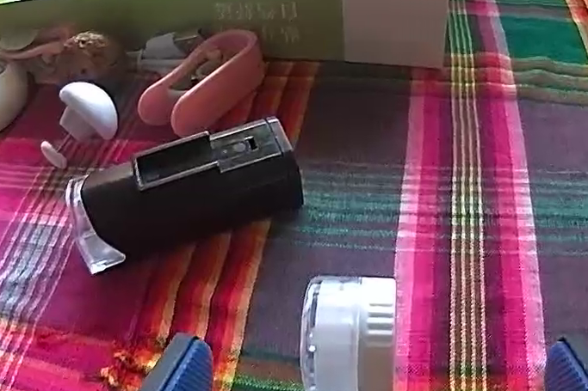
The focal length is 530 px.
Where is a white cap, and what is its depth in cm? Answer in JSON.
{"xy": [347, 350], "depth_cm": 9.9}
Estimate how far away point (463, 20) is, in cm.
22.5
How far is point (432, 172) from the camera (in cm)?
16.3
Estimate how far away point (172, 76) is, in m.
0.173
